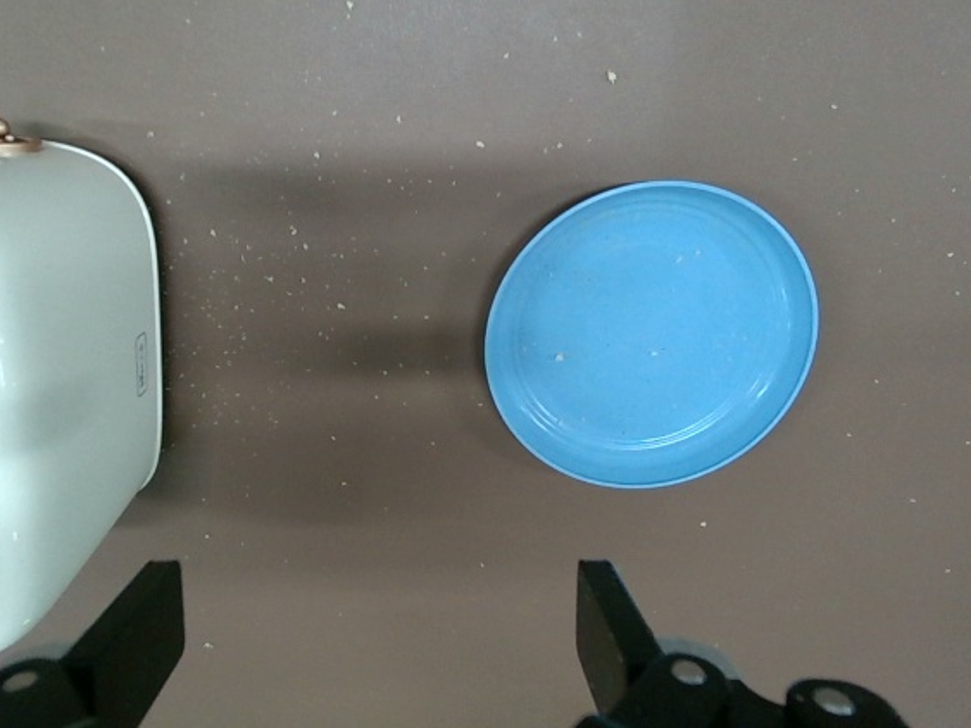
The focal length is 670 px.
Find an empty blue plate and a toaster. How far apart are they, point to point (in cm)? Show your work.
Empty blue plate: at (654, 332), depth ~ 41.6 cm
Toaster: at (23, 349), depth ~ 26.9 cm
Difference across the image ~ 30.5 cm
Depth difference = 41.6 - 26.9 = 14.7 cm
Total distance = sqrt(difference across the image**2 + depth difference**2) = sqrt(30.5**2 + 14.7**2) = 33.9 cm
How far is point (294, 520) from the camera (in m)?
0.472
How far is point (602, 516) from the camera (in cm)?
47.1
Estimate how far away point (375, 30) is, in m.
0.364
